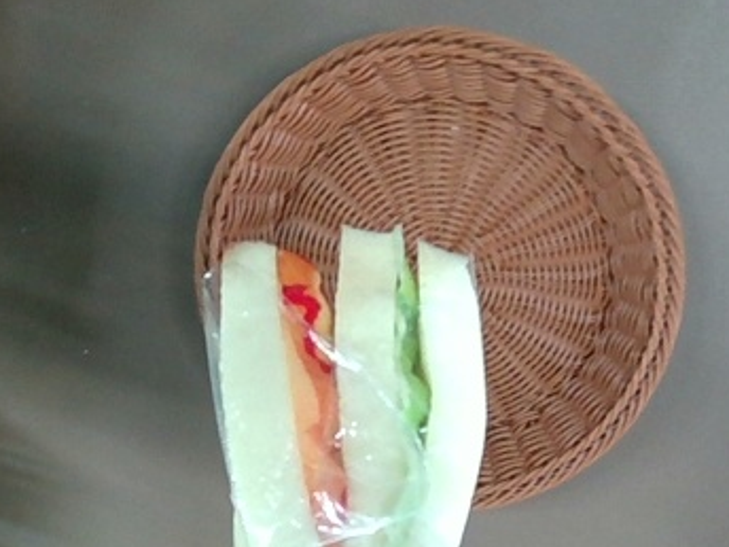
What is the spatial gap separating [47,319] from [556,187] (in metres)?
0.37

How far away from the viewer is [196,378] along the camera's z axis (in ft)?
1.96

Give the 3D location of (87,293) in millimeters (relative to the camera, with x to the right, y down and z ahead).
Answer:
(-194, 16, 597)

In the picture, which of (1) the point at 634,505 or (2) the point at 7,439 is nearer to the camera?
(1) the point at 634,505

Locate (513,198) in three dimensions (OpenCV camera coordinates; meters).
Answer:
(0.093, -0.046, 0.513)

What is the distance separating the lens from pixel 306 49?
53.6 cm

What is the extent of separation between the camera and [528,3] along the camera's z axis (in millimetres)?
507

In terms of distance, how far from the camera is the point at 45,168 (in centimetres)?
58.4

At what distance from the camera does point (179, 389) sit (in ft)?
1.97

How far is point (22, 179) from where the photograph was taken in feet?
1.93

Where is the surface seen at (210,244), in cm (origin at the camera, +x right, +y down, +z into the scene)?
(-9.2, -1.6, 51.2)

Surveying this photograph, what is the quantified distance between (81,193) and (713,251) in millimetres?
420

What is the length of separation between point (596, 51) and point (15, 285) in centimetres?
42.5

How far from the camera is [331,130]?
20.61 inches

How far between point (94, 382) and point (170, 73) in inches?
8.94

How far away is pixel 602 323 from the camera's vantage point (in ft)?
1.70

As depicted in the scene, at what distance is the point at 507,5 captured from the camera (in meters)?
0.51

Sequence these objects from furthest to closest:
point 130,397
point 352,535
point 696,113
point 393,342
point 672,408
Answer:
point 130,397 > point 672,408 > point 696,113 > point 393,342 > point 352,535

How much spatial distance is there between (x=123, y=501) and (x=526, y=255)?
0.36 meters

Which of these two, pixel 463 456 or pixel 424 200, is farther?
pixel 424 200

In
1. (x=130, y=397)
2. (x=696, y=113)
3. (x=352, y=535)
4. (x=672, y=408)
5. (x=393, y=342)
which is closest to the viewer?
(x=352, y=535)

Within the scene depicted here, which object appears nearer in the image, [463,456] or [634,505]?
[463,456]

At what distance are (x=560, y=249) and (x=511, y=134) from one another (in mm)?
76
